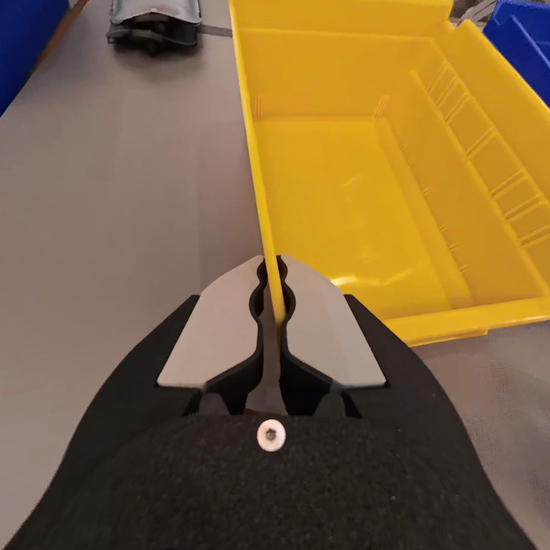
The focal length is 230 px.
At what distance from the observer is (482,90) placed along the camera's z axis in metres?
0.192

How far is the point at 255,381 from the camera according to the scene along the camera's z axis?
76 millimetres

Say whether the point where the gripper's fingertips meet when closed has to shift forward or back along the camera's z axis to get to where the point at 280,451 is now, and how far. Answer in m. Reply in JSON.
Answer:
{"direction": "back", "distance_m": 0.096}

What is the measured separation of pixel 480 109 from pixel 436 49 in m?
0.089

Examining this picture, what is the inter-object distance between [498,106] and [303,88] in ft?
0.592

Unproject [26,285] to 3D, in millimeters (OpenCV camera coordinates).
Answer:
(-200, 8, 185)

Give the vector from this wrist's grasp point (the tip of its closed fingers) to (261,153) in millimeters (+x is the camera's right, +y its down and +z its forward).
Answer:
(-14, -127, 117)

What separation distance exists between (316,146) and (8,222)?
0.310 metres

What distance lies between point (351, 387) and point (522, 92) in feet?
0.830

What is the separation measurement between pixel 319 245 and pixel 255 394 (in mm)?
140

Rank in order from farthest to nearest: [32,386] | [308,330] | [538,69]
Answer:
[538,69] > [32,386] > [308,330]

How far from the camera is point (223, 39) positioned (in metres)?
0.341

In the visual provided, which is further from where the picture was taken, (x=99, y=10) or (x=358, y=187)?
(x=99, y=10)

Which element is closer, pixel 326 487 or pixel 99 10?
pixel 326 487

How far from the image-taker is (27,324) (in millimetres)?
175

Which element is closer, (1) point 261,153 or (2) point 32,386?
(2) point 32,386

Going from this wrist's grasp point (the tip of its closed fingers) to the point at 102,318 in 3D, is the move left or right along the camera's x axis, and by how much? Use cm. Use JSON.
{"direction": "left", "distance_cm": 13.4}

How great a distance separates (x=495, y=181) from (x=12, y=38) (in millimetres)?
526

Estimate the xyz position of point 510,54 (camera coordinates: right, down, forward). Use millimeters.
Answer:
(224, -209, 219)

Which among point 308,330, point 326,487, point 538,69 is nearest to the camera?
point 326,487

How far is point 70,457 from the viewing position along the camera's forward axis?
0.161ft

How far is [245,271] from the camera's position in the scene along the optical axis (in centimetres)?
10.9

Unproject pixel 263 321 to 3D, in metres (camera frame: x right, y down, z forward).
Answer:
(-0.009, 0.039, 0.192)

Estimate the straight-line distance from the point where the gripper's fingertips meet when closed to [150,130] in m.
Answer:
0.238

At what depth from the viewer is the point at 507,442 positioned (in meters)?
0.172

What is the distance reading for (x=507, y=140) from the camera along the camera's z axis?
0.587 ft

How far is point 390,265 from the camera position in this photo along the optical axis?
0.725ft
